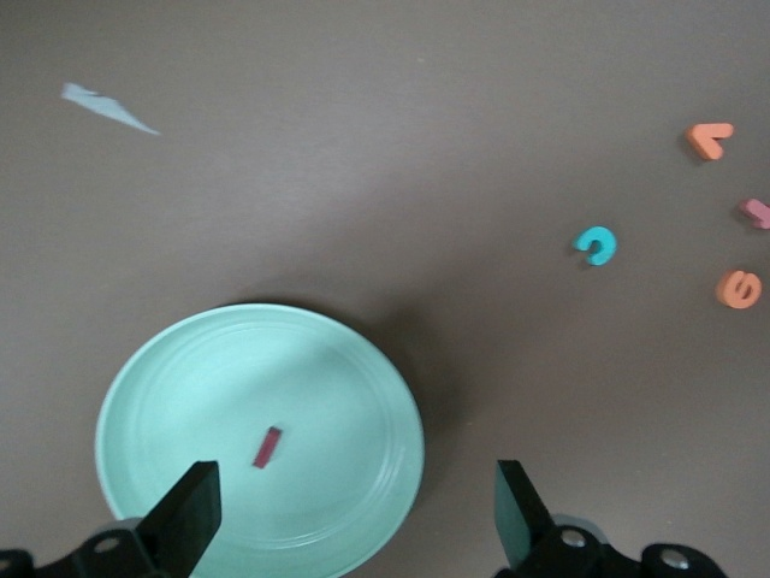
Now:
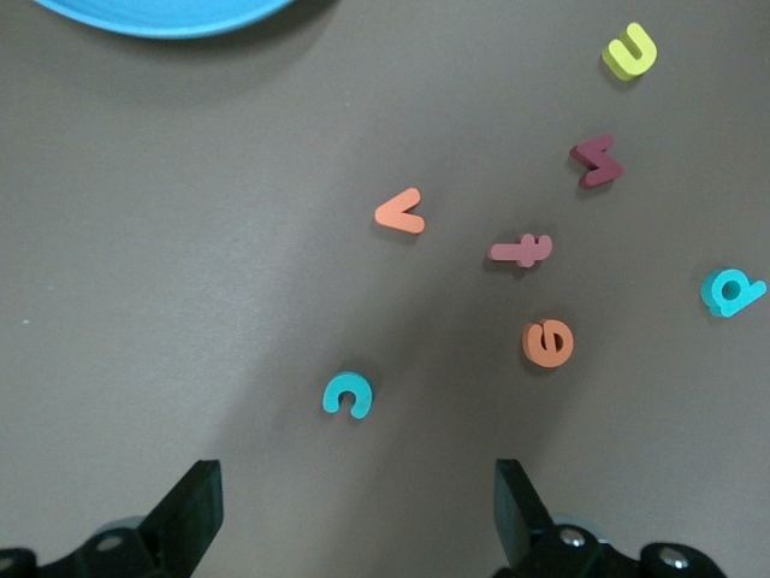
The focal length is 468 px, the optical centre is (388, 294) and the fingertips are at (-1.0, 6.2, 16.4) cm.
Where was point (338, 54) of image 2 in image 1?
out of view
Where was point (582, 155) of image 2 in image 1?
out of view
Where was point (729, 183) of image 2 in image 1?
out of view
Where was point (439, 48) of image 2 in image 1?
out of view
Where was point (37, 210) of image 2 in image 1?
out of view
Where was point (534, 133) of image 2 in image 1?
out of view
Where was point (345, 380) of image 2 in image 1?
[601, 233]
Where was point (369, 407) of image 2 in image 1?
[606, 261]
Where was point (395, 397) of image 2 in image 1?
[627, 264]
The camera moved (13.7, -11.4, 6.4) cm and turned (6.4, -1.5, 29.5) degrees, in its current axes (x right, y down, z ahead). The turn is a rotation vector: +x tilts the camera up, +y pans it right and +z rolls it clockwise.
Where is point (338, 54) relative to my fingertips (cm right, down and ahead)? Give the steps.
In image 1: out of view, so can't triangulate
Depth ≈ 23.7 cm
Right of the camera = (x - centre x) × depth / focal length = (338 - 388) × 23.7 / 468 = -2.5 cm
Down from the camera = (y - centre y) × depth / focal length = (54 - 294) × 23.7 / 468 = -12.2 cm
From the fingertips = (right, down, depth) - fingertips = (-2.5, -12.2, 23.7) - (-1.0, 6.2, 16.4) = (-1.5, -18.4, 7.3) cm
Would closing now pinch that exact spot? no
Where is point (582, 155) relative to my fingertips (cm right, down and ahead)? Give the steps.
In image 1: out of view, so can't triangulate
Depth ≈ 24.6 cm
Right of the camera = (x - centre x) × depth / focal length = (582 - 388) × 24.6 / 468 = 10.2 cm
Down from the camera = (y - centre y) × depth / focal length = (155 - 294) × 24.6 / 468 = -7.3 cm
From the fingertips = (right, down, depth) - fingertips = (10.2, -7.3, 24.6) - (-1.0, 6.2, 16.4) = (11.2, -13.5, 8.2) cm
Would closing now pinch that exact spot? no
